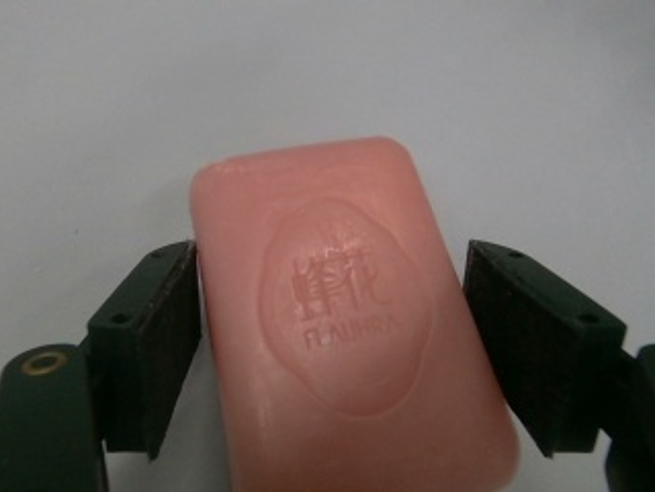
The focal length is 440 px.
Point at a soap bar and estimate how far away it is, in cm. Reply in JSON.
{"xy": [365, 408], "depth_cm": 7.9}
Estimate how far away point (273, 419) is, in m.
0.078
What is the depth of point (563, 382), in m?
0.064
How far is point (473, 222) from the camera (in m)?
0.124
